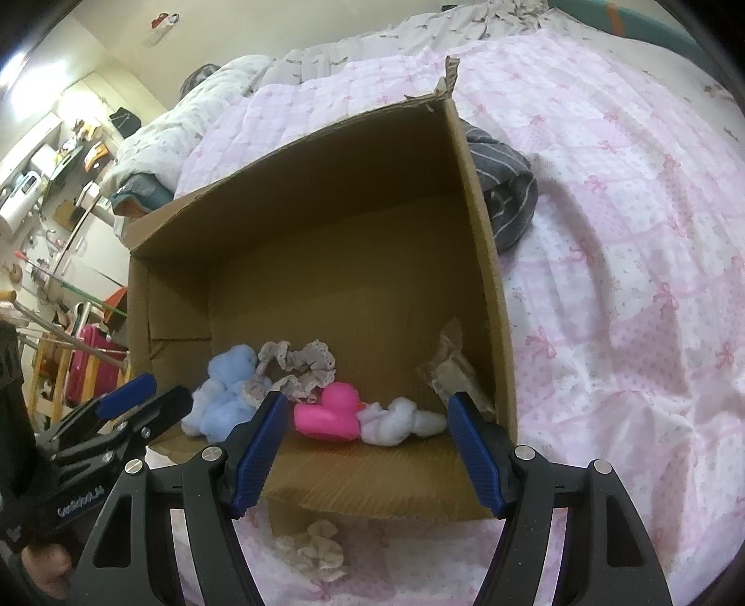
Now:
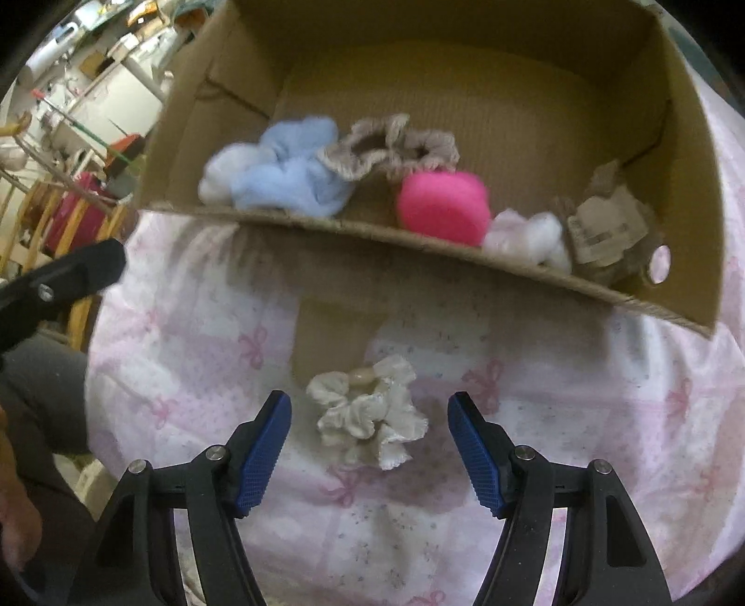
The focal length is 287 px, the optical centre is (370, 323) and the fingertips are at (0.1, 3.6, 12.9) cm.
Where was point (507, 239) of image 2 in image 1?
[373, 430]
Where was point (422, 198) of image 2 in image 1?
[305, 428]
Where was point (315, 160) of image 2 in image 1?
[242, 398]
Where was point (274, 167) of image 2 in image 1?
[219, 410]
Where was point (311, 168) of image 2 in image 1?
[241, 406]
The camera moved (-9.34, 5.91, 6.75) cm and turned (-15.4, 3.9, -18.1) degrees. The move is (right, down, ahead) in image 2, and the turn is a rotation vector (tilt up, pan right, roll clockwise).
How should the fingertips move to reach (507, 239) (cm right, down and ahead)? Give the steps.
In image 1: (373, 430)
Lens distortion: too large to triangulate
Estimated depth ≈ 12.4 cm
Right of the camera ≈ 6.7 cm
Down from the camera ≈ -4.1 cm
From the fingertips = (right, down, depth) - fingertips = (6.7, -4.1, 12.4) - (0.1, 3.6, 12.9) = (6.6, -7.7, -0.5) cm
Is that point where the fingertips would close? no
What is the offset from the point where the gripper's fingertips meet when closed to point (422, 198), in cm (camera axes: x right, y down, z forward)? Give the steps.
In image 1: (305, 428)
Lens distortion: too large to triangulate
Estimated depth ≈ 12.1 cm
Right of the camera ≈ 2.4 cm
Down from the camera ≈ -5.7 cm
From the fingertips = (right, down, depth) - fingertips = (2.4, -5.7, 12.1) - (0.1, 3.6, 12.9) = (2.3, -9.3, -0.8) cm
Is that point where the fingertips would close? no
